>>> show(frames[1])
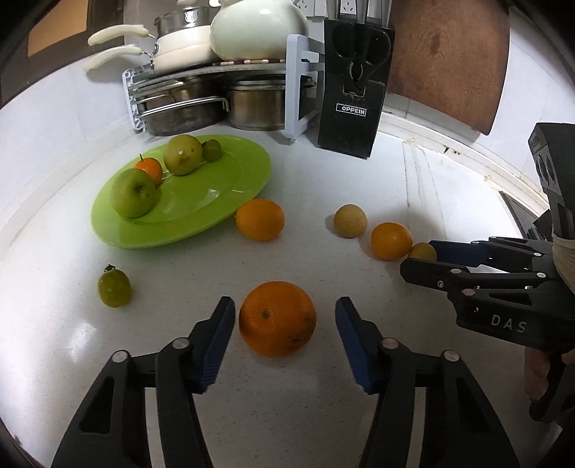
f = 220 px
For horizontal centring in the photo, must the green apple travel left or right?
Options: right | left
right
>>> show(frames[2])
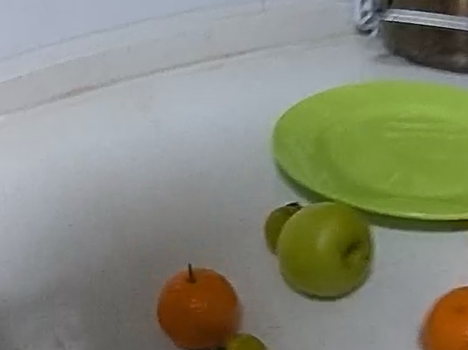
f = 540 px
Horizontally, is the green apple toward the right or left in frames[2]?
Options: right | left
right
